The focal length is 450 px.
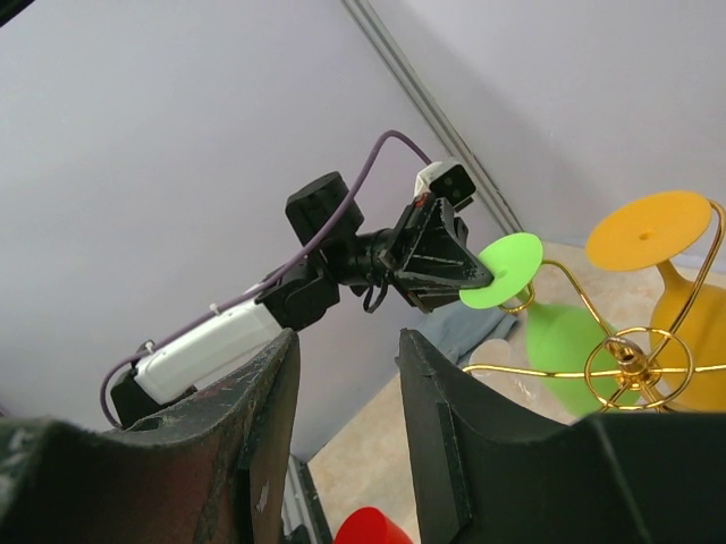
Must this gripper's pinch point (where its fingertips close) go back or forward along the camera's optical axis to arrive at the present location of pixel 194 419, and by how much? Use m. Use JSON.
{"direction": "back", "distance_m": 0.074}

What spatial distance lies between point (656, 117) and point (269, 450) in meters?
0.647

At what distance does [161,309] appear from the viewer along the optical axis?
860 millimetres

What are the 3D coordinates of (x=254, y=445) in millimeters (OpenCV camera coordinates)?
(-19, 31, 80)

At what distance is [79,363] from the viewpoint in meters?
0.835

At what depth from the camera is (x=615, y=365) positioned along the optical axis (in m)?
0.266

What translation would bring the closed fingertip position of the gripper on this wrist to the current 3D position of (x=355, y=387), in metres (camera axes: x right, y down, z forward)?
(-0.013, 0.237, 0.878)

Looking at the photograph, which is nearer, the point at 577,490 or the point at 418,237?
the point at 577,490

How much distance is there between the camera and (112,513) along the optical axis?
0.131 feet

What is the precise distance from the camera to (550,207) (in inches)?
34.98

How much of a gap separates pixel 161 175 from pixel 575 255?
0.798 meters

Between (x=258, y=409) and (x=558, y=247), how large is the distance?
939mm

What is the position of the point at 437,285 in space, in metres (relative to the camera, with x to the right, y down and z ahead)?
(0.063, 0.008, 0.380)

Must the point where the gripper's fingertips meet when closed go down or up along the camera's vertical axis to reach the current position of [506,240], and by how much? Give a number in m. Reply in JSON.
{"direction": "up", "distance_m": 0.049}

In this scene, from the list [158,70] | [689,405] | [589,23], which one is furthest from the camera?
[158,70]

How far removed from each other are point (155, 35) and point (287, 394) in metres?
0.851

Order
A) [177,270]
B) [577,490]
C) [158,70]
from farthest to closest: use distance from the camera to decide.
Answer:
[177,270] → [158,70] → [577,490]

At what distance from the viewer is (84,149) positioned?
30.01 inches

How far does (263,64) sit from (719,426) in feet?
2.983

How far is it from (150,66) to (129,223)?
27.9 cm

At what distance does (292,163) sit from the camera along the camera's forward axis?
876mm

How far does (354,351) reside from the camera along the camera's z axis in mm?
1008

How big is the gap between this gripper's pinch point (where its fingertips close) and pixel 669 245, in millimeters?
227

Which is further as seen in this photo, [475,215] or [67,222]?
[475,215]

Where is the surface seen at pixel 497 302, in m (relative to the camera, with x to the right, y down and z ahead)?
(0.099, 0.019, 0.326)

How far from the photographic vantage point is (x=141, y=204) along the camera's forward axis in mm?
808
